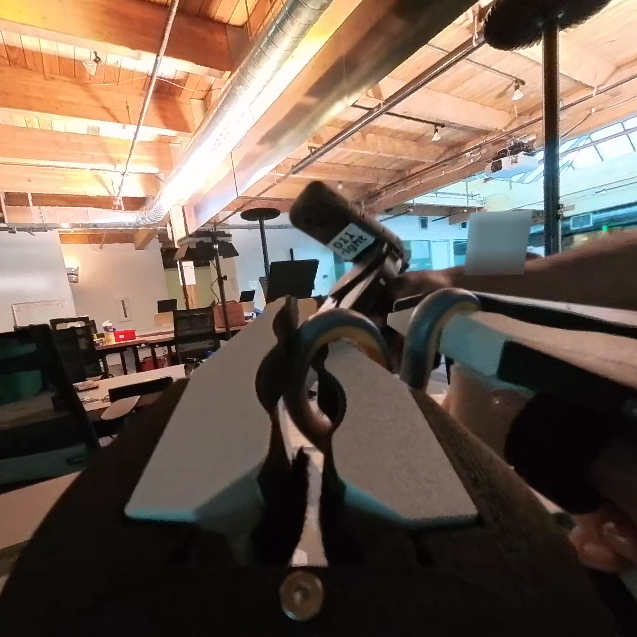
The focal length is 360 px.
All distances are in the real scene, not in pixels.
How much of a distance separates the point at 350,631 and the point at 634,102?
686.8 centimetres

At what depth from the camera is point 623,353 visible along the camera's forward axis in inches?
4.16

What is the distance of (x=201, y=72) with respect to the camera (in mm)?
3427

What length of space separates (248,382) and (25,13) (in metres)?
3.83

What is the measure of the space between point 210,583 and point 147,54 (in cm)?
396.8

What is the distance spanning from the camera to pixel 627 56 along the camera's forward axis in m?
4.82

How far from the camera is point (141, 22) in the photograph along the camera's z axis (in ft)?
9.92

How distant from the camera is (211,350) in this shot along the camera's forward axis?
160.30 inches

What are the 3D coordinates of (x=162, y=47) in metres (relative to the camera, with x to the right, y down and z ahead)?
(-1.144, -1.918, 2.763)

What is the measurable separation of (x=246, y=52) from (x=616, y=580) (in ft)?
11.53

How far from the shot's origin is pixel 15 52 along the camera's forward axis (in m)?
3.36

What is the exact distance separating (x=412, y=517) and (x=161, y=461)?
0.05 metres

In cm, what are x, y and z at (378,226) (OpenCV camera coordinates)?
(4.6, -6.8, 29.2)

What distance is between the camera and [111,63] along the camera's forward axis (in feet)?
12.00

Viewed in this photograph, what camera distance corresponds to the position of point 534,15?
1343mm

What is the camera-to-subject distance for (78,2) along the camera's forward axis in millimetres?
2787

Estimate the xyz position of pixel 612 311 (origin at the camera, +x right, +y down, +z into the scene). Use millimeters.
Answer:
(117, -1, 148)

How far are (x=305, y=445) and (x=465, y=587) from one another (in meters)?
0.44
